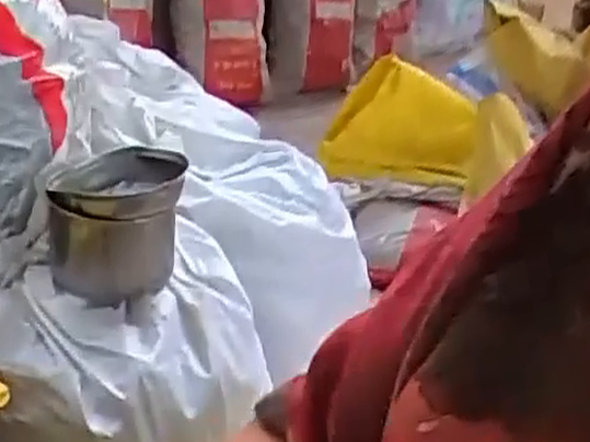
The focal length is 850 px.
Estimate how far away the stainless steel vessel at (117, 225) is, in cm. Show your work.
Edges: (115, 149), (114, 306)
Real size: about 16.9 cm
Size in pixels = sqrt((115 - 114)^2 + (306 - 149)^2) = 157 px
Distance = focal length * real size / size in pixels = 850 * 16.9 / 157 = 91.5 cm
